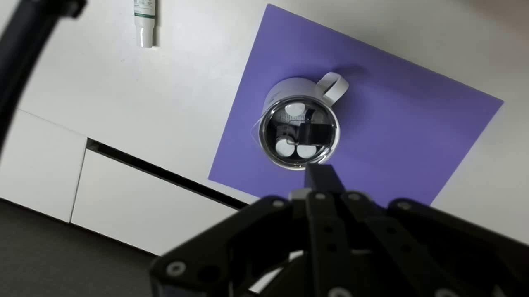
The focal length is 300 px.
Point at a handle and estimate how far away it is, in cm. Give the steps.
Position in the image: (333, 83)
Endpoints: (323, 95), (342, 76)
Apparent size = √((342 - 323)² + (95 - 76)²) = 27 px
Physical size ≈ 2.9 cm
Distance from the camera = focal length × physical size / apparent size = 300 × 2.9 / 27 = 32.2 cm
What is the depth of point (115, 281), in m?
0.491
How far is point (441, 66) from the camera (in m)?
0.376
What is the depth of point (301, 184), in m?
0.458
